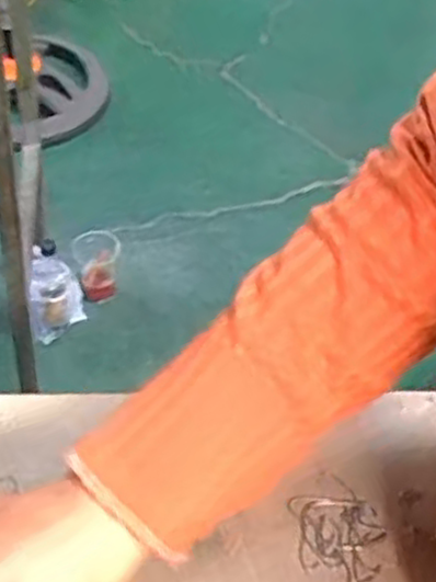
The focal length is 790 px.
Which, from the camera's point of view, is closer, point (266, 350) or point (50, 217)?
point (266, 350)

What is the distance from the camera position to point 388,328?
343 millimetres

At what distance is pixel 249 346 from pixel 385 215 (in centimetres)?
7.8

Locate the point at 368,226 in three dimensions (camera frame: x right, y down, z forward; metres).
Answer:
(0.060, -0.025, 0.341)

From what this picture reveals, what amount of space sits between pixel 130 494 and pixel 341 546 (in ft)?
0.614

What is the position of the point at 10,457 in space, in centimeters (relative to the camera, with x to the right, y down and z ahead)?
(-12.8, 10.3, 47.1)

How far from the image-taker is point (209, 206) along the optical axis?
195.9 centimetres

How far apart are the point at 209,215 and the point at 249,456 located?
5.318 ft

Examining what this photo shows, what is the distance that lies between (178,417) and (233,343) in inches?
1.54

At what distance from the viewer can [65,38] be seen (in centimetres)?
238.6

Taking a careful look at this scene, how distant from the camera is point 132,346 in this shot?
1647mm

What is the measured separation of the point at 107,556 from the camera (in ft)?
1.023

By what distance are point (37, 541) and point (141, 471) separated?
0.051 m

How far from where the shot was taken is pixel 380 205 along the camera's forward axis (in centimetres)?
34.8

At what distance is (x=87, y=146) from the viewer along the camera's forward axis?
2053 mm

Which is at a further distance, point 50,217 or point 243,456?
point 50,217

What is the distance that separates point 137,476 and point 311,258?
0.386 feet

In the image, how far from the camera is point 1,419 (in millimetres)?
485

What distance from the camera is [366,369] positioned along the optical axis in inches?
13.59

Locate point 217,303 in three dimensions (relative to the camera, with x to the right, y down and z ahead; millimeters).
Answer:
(-6, 30, 1782)
